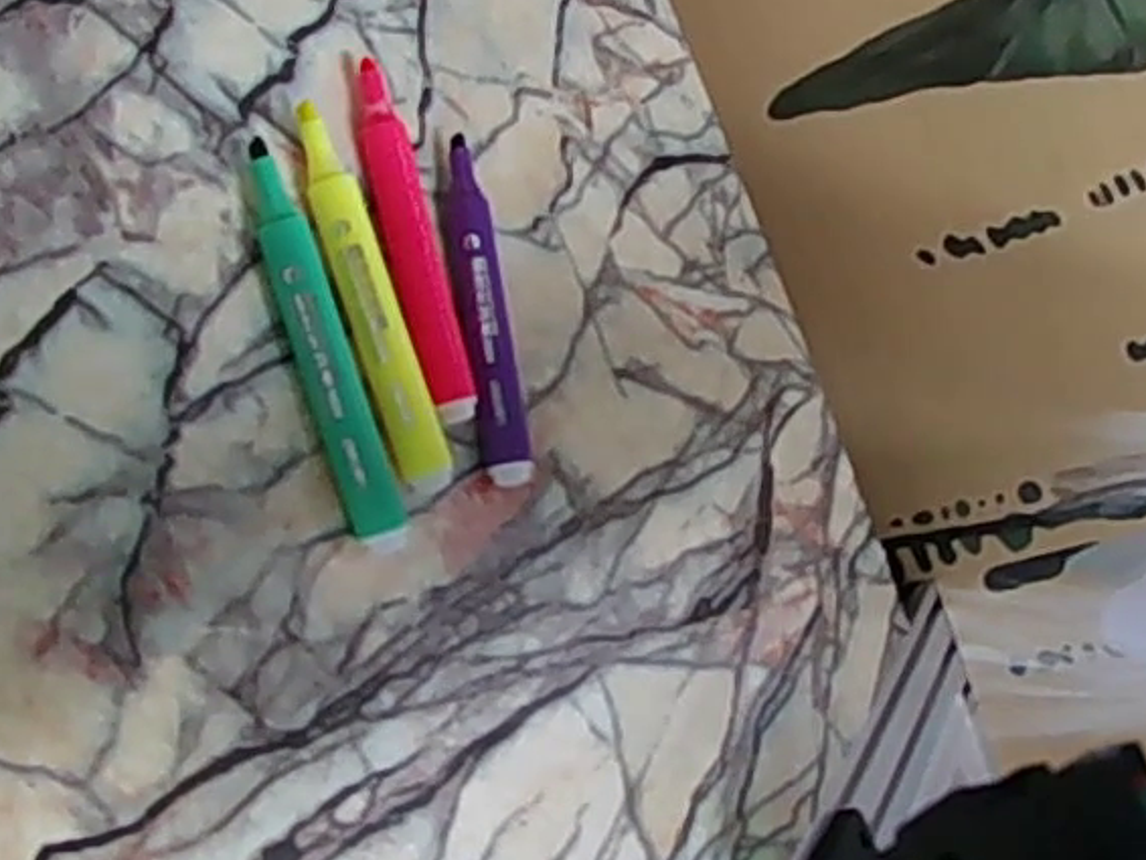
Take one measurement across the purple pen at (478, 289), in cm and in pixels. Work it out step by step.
Physical span ≈ 12.1 cm
Opposite edges: (453, 138), (511, 484)
Apparent span = √((511 − 453)² + (484 − 138)²) = 351 px
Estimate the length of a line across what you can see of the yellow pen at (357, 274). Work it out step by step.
Physical span ≈ 12.1 cm
Opposite edges: (298, 104), (431, 483)
Apparent span = √((431 − 298)² + (483 − 104)²) = 402 px
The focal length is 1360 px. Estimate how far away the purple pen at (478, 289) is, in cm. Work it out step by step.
Distance from the camera = focal length × physical span / apparent span = 1360 × 12.1 / 351 = 46.9 cm
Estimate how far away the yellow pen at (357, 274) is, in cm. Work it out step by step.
Distance from the camera = focal length × physical span / apparent span = 1360 × 12.1 / 402 = 40.9 cm
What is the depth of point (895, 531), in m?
0.793
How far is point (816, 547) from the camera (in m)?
0.651
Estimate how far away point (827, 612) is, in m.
0.643
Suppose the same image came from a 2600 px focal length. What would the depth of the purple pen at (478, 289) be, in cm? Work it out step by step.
Distance from the camera = focal length × physical span / apparent span = 2600 × 12.1 / 351 = 89.6 cm
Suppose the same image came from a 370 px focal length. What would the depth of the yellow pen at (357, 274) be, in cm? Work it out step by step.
Distance from the camera = focal length × physical span / apparent span = 370 × 12.1 / 402 = 11.1 cm
